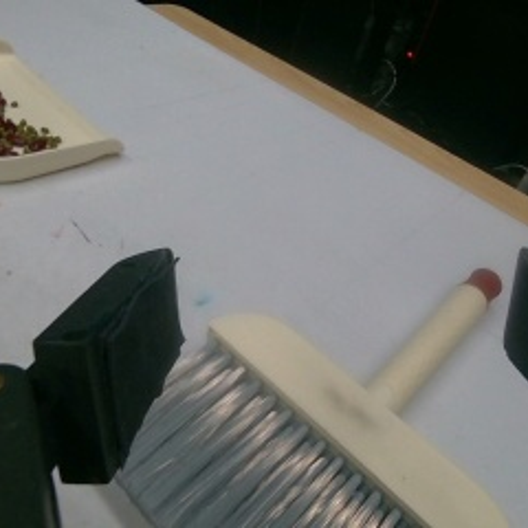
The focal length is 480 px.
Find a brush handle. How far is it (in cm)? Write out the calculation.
Location: (430, 346)
Edge pixels: (423, 326), (451, 351)
Size in the image = √((451 − 423)² + (351 − 326)²) = 38 px
True size ≈ 2.0 cm
Distance = focal length × true size ÷ size in the image = 480 × 2.0 ÷ 38 = 25.3 cm
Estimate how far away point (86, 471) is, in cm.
6.8
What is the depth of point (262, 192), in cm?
35.3
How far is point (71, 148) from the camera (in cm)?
31.0
